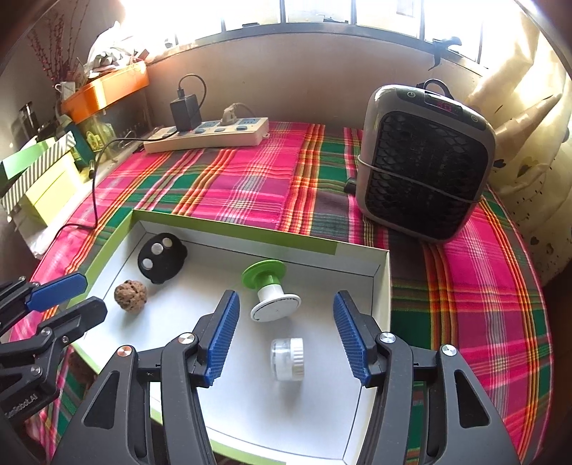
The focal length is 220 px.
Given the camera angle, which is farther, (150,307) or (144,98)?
(144,98)

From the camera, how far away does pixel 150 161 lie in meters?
0.34

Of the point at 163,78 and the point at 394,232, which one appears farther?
the point at 163,78

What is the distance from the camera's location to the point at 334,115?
39.4cm

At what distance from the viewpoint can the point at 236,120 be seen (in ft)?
1.14

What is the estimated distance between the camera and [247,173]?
27.3cm

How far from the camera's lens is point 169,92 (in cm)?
41.8

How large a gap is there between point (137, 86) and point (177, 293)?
1.749 feet

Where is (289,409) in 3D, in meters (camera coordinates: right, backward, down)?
(0.003, -0.108, 0.106)

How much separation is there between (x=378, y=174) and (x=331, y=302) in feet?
0.35

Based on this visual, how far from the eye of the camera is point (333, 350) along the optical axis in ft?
0.43

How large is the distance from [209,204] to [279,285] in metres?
0.14

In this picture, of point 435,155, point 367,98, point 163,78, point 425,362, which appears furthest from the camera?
point 163,78

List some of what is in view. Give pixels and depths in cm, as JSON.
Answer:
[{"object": "green-and-white spool", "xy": [269, 289], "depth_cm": 13.5}, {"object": "power strip", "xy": [211, 133], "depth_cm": 32.4}, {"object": "grey heater", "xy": [425, 161], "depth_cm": 13.4}, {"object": "shallow white box", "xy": [383, 286], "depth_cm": 13.3}]

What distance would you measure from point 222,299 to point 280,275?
0.05 m

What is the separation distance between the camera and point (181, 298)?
0.527 ft

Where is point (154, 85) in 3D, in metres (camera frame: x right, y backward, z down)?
(-0.345, -0.401, -0.411)

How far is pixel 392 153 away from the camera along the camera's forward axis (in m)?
0.14
